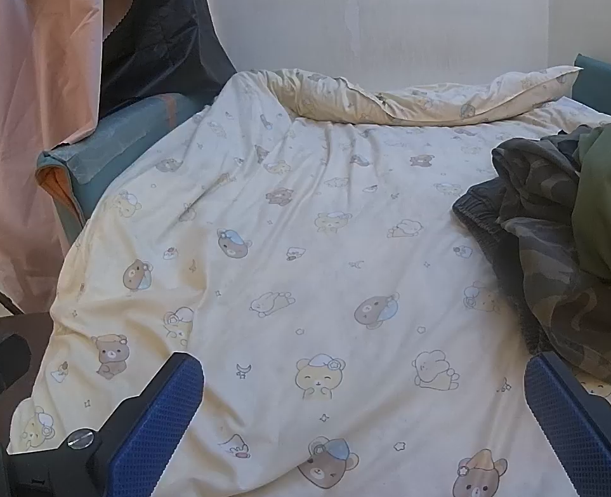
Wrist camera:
Estimate the camera's range to the surface at [175, 250]. I need it in cm.
=> 59.7
Need depth of the surface at [299, 480] from the camera. I need it in cm.
=> 29.1
How far does the camera sit from the surface at [87, 140]? I need it in cm.
=> 58.2
Which would the camera see as farther away: the surface at [167, 386] or the surface at [468, 42]?
=> surface at [468, 42]
distance the surface at [486, 24] and the surface at [167, 386]
I need it in cm.
=> 187.5
Camera-to-surface at [549, 115] range? I need it in cm.
=> 94.9
